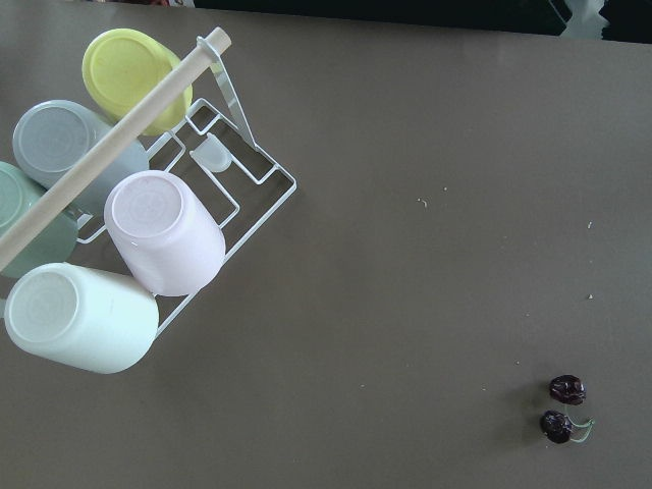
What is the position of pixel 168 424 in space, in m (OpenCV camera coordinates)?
(-0.144, 0.162, 0.432)

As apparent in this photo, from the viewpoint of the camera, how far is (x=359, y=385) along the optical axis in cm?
44.1

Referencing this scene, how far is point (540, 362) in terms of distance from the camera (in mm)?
447

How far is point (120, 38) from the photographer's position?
1.023 feet

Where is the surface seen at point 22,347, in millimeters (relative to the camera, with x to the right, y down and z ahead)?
(-183, 61, 284)

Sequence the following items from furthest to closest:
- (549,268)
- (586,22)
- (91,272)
(586,22) → (549,268) → (91,272)

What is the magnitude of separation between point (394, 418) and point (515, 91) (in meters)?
0.35

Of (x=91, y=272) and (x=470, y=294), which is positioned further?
(x=470, y=294)

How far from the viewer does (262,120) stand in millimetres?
480

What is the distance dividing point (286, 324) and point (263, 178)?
0.465 feet

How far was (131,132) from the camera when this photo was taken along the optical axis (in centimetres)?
29.7

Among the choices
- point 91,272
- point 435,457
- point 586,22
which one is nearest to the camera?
point 91,272

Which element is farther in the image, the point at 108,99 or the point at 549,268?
the point at 549,268

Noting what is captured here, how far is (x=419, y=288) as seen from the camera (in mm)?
456

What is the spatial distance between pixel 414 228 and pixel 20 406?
402 millimetres

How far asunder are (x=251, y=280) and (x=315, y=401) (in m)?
0.13

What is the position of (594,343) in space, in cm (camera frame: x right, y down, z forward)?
(25.5, 9.2, 45.1)

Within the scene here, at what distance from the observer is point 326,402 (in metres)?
0.44

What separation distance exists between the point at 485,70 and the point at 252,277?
321 mm

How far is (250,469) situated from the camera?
427mm

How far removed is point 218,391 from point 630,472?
1.267ft

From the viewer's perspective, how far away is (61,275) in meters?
0.29

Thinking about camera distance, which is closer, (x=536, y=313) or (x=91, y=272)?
(x=91, y=272)
